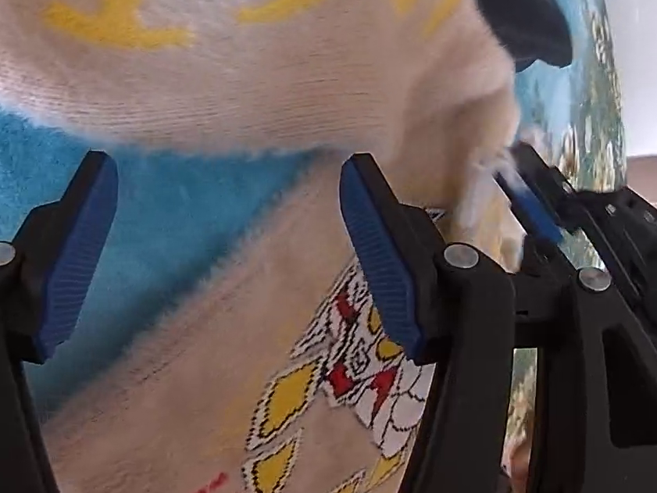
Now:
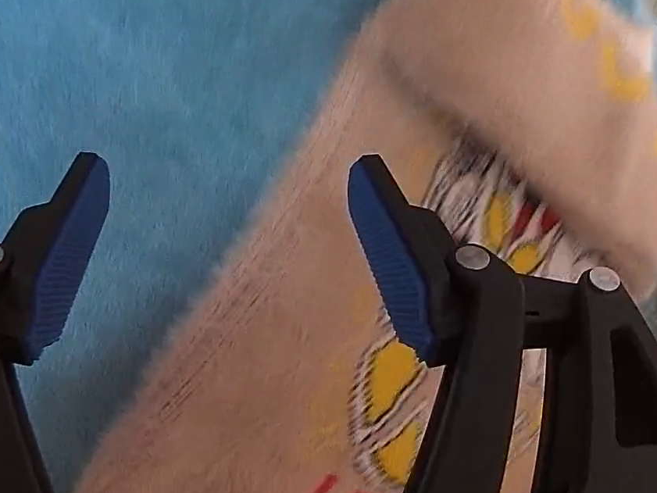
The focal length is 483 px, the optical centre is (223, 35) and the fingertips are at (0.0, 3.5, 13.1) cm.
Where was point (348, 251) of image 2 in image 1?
[292, 290]
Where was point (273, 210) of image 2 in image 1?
[251, 245]
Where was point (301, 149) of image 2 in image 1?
[279, 206]
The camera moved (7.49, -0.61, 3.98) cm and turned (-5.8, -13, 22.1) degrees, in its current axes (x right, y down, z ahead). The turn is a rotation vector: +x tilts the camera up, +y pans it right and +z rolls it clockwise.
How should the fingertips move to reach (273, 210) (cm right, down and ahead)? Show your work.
In image 1: (251, 245)
Lens distortion: significant, but it mostly cancels in the depth
Corrected for the turn = (251, 245) rotated by (5.8, 13, -22.1) degrees = (430, 153)
Disparity in x = 430 - 273 = 157 px
Pixels from centre = 430 - 223 = 207 px
Depth = (focal length × move right - pixels from centre × move ahead) / disparity = (483 × 7.49 - 207 × 3.98) / 157 = (3617.67 - 823.86) / 157 = 2793.81 / 157 = 17.8 cm
Right of the camera ≈ 1.9 cm
Down from the camera ≈ 6.8 cm
From the fingertips = (right, down, depth) - fingertips = (1.9, 6.8, 17.8) - (0.0, 3.5, 13.1) = (1.9, 3.3, 4.7) cm
If I closed now, would that point be between the fingertips? no
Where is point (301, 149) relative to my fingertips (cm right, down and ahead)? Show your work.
In image 1: (279, 206)
Lens distortion: small
Corrected for the turn = (279, 206) rotated by (5.8, 13, -22.1) degrees = (444, 107)
Disparity in x = 444 - 301 = 143 px
Pixels from centre = 444 - 223 = 221 px
Depth = (focal length × move right - pixels from centre × move ahead) / disparity = (483 × 7.49 - 221 × 3.98) / 143 = (3617.67 - 879.58) / 143 = 2738.09 / 143 = 19.1 cm
Right of the camera ≈ 3.2 cm
Down from the camera ≈ 4.7 cm
From the fingertips = (right, down, depth) - fingertips = (3.2, 4.7, 19.1) - (0.0, 3.5, 13.1) = (3.2, 1.2, 6.0) cm
If I closed now, would that point be between the fingertips? no
